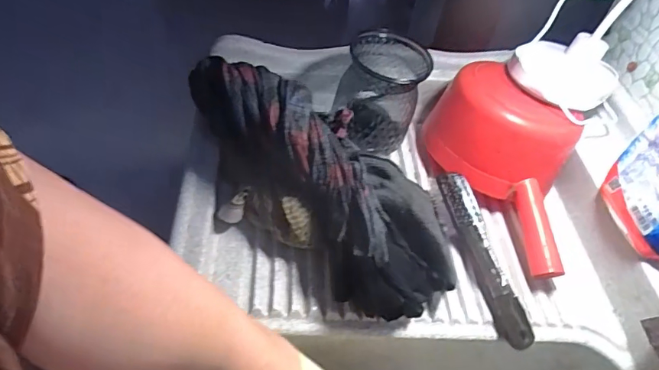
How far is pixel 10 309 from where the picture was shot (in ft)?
0.63

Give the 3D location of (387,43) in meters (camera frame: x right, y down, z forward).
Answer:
(0.075, -0.180, 0.573)

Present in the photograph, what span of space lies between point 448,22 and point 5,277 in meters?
1.47

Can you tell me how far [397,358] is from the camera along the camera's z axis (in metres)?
0.48

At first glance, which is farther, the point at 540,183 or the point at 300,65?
the point at 300,65

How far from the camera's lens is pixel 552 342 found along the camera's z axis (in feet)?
1.55

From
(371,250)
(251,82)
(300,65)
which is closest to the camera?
(371,250)

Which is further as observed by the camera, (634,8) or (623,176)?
(634,8)

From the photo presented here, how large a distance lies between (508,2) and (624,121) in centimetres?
80.8

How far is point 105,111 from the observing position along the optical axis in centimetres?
136.1

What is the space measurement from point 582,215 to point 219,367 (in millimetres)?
462

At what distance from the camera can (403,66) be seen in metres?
0.60

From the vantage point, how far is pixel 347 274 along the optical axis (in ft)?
1.39

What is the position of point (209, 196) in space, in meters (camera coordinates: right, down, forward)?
(-0.126, 0.012, 0.471)

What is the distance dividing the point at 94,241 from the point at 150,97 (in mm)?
1137

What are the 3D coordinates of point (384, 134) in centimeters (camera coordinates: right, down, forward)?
(6.9, -6.4, 56.2)

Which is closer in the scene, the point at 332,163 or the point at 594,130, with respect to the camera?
the point at 332,163

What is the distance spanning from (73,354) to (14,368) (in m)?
0.02

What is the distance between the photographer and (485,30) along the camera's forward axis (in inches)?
54.56

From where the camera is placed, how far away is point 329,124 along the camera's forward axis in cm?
45.8

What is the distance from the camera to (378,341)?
449mm

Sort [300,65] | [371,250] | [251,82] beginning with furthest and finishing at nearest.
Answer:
[300,65] → [251,82] → [371,250]

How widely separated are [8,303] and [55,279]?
0.02 meters
